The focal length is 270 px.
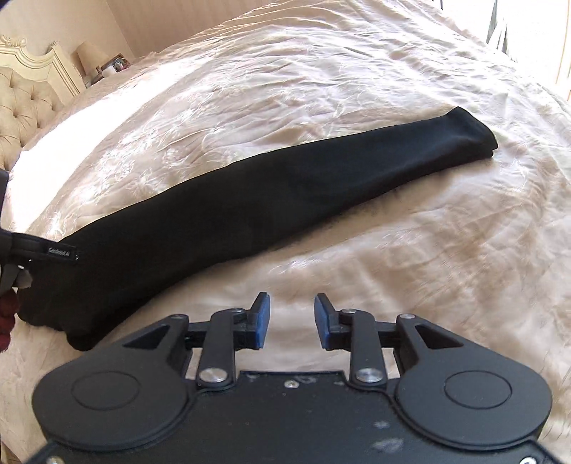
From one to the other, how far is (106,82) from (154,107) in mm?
774

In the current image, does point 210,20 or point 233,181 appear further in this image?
point 210,20

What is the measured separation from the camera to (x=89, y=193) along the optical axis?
41.7 centimetres

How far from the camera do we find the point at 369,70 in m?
0.431

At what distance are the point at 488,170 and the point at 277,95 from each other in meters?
0.347

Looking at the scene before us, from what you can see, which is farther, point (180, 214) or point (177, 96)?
point (177, 96)

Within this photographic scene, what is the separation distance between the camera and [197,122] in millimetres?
431

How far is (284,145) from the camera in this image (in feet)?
1.132

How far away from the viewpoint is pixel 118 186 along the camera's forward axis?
0.391 meters

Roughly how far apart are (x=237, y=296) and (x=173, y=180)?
0.220m

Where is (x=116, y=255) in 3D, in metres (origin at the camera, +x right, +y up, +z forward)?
(-0.229, -0.027, 0.290)

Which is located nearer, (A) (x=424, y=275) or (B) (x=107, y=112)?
(A) (x=424, y=275)

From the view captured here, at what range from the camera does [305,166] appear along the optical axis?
29.8 cm

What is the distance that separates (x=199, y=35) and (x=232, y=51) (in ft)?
1.731

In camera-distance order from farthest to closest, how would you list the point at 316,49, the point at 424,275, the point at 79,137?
the point at 79,137 > the point at 316,49 > the point at 424,275

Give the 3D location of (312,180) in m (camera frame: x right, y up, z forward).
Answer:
(0.020, 0.059, 0.285)

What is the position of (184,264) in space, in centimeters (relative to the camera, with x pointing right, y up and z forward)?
(-11.4, -3.1, 26.1)

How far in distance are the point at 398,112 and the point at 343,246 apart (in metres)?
0.228

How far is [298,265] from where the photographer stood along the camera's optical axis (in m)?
0.239

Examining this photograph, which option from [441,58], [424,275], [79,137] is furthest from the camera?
[79,137]

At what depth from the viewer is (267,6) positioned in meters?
0.871

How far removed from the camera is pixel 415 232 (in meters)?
0.226

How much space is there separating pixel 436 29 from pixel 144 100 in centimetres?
93.0
